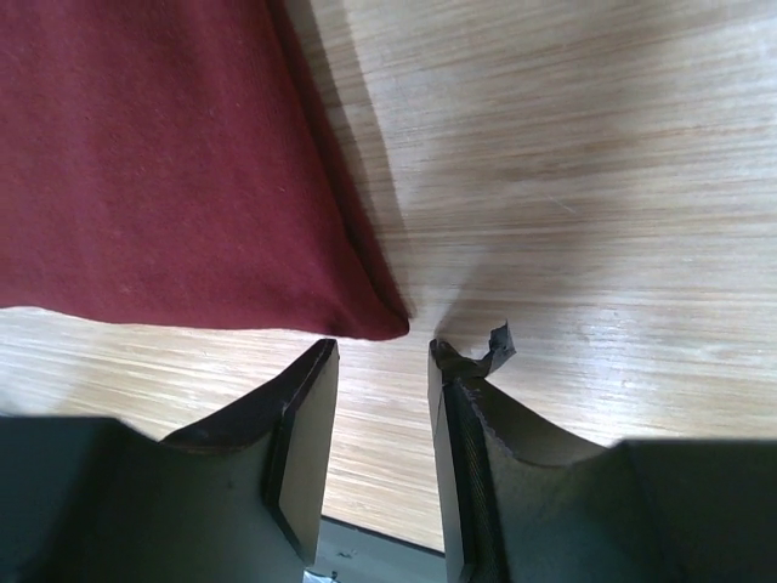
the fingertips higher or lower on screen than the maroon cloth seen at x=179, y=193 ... lower
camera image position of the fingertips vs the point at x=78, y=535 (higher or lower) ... higher
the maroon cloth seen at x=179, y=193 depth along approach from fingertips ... 3.3cm
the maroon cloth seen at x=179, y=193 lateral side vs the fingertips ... left
